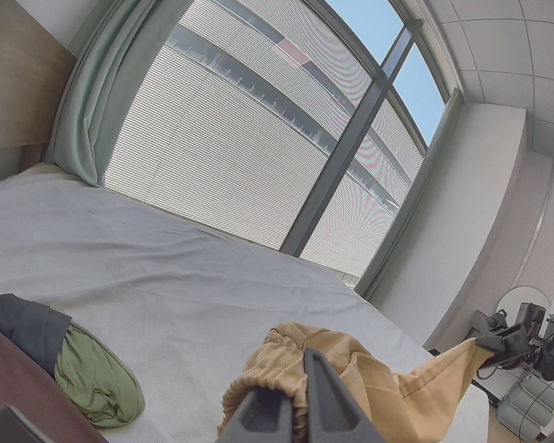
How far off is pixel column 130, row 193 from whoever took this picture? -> The depth is 98.5 centimetres.
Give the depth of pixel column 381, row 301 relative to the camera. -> About 192.4 centimetres.
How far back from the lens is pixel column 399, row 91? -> Roughly 159.8 centimetres.
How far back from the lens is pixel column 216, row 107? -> That's 107.2 centimetres.
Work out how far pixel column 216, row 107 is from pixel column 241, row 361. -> It comes to 117.0 centimetres.
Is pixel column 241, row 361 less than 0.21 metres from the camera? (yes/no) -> no
